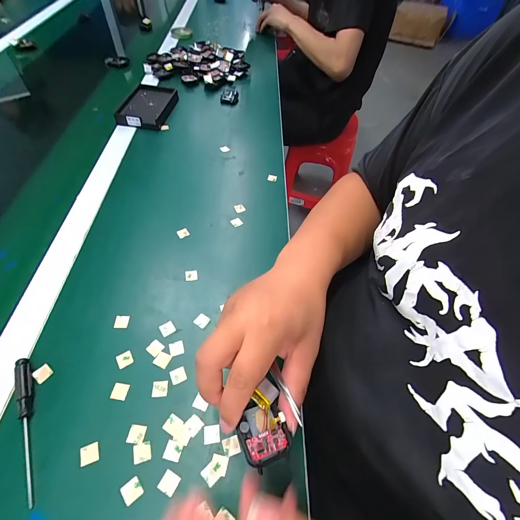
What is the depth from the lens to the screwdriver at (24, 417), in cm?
27.5
